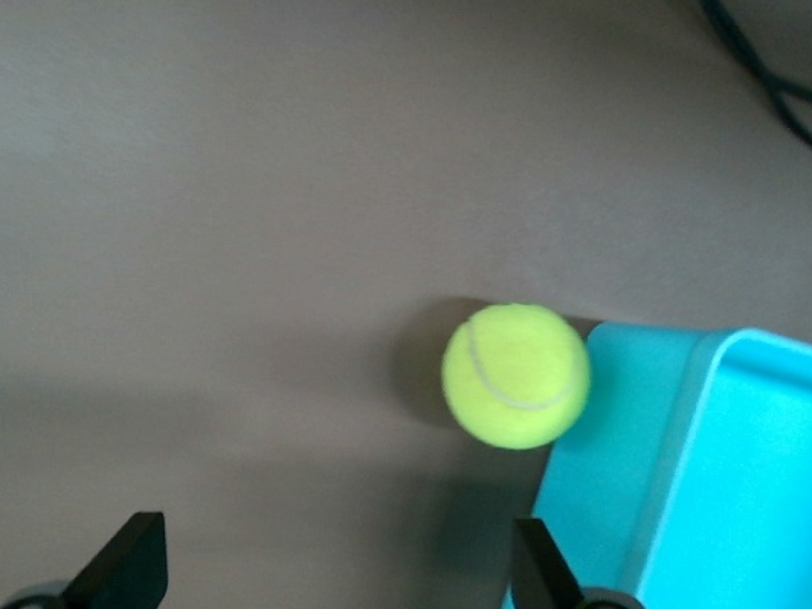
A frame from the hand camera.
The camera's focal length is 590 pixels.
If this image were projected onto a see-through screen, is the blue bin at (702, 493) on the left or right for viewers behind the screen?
left
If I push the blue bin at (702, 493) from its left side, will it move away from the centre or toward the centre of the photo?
away from the centre
